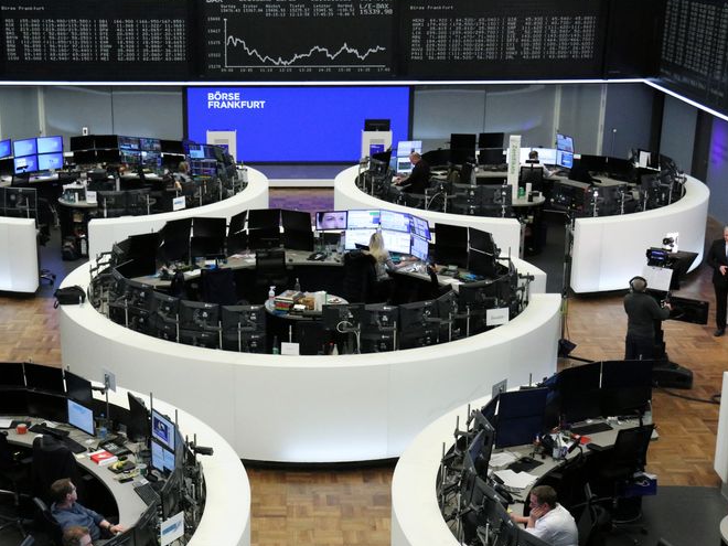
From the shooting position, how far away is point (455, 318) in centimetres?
1072

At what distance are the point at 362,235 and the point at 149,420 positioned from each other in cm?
540

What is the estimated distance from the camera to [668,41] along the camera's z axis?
19.0 meters

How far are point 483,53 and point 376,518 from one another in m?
11.6

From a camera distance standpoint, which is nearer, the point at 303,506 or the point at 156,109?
the point at 303,506

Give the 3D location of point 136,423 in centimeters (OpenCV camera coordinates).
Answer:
(-176, 116, 876)

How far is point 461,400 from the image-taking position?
1033cm

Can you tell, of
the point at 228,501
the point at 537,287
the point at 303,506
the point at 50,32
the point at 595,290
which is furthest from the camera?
the point at 50,32

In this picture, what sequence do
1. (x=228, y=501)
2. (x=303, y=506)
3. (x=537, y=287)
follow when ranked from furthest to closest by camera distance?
(x=537, y=287)
(x=303, y=506)
(x=228, y=501)

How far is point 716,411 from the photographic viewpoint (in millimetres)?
11600

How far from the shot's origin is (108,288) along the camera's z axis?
447 inches

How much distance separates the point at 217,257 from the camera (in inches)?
522

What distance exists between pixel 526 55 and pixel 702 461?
10328mm

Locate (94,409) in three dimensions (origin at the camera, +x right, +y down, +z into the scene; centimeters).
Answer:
(-216, 110, 905)

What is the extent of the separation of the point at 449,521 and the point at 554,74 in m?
13.1

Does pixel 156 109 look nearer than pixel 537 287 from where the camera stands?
No

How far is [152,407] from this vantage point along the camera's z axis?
8.29 metres

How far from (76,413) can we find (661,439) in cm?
550

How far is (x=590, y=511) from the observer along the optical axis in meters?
8.35

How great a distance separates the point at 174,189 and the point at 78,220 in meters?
1.59

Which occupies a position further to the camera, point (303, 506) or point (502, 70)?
point (502, 70)

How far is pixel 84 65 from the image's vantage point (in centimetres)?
1902

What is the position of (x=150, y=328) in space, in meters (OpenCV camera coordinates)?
(-2.01, 0.52, 10.68)
